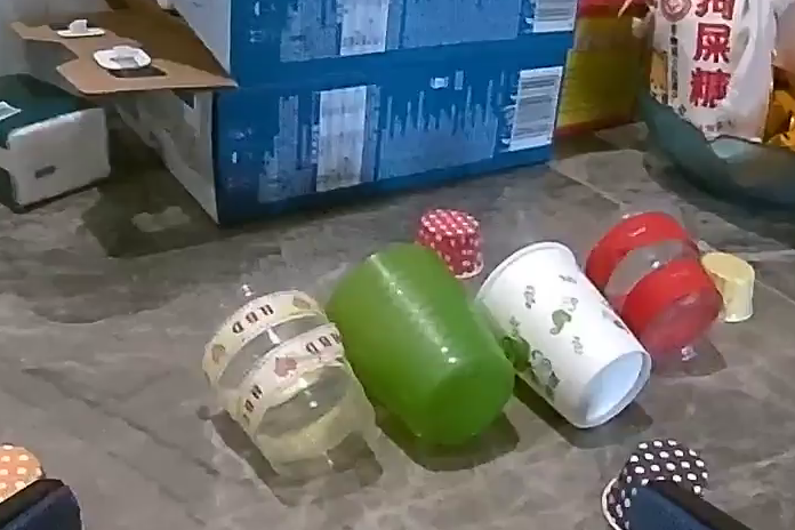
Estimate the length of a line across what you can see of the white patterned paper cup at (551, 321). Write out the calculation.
Physical size ≈ 9.8 cm
Edges: (505, 259), (619, 413)
Apparent size = √((619 - 505)² + (413 - 259)²) = 192 px
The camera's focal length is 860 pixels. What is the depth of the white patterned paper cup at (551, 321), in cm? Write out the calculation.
Distance = focal length × physical size / apparent size = 860 × 9.8 / 192 = 43.9 cm
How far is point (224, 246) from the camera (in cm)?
56.4
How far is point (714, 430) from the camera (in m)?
0.424
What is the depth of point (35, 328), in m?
0.474
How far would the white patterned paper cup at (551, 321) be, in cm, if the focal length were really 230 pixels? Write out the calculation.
Distance = focal length × physical size / apparent size = 230 × 9.8 / 192 = 11.7 cm
